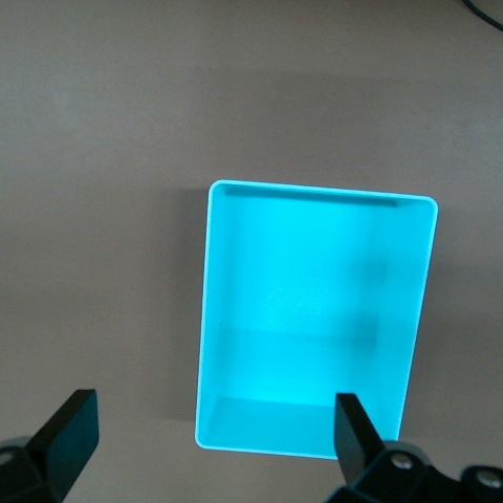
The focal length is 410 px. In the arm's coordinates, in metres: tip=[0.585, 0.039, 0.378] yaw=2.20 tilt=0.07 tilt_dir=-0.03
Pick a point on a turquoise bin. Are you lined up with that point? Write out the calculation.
Turquoise bin: at (318, 271)
Where the gripper would land: (248, 249)
Gap right in the picture ~ 0.091 m
Gap up in the picture ~ -0.031 m
Picture right, in the arm's axes = (cos(yaw), sin(yaw)) = (cos(2.20), sin(2.20)) = (-0.589, 0.808)
Picture up, in the arm's axes = (-sin(yaw), cos(yaw)) = (-0.808, -0.589)
Move = gap right * picture right + gap up * picture up = 0.091 * (-0.589, 0.808) + (-0.031) * (-0.808, -0.589) = (-0.029, 0.092) m
Target = tip + move = (0.585, 0.039) + (-0.029, 0.092) = (0.556, 0.131) m
Length of the move = sqrt((-0.029)**2 + 0.092**2) = 0.096 m
Lined up (within 0.02 m)? 0.096 >= 0.02, so no
